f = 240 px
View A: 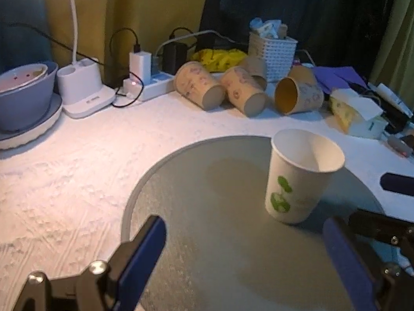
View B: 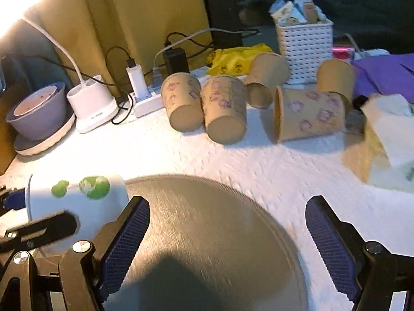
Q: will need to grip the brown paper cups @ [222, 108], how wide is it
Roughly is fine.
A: Looks like 6 centimeters.
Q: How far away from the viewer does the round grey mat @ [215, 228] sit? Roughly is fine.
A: Maybe 22 centimeters.
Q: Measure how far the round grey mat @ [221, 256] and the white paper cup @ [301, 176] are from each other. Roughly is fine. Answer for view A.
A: About 10 centimeters apart.
